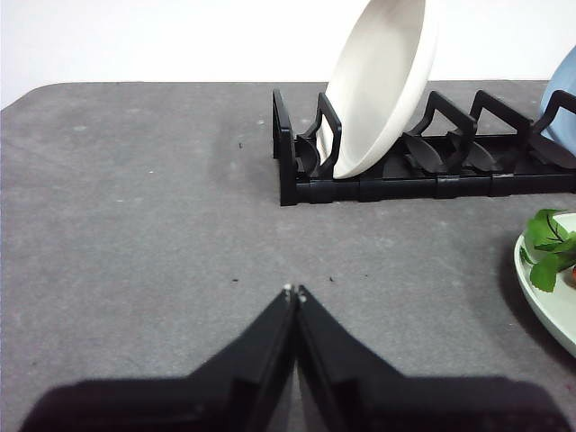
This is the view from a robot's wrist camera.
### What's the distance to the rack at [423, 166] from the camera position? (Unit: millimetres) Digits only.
435

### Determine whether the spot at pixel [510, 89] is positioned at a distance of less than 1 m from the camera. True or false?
true

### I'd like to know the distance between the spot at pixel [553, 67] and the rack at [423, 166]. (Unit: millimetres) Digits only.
571

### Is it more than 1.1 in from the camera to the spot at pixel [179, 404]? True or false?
true

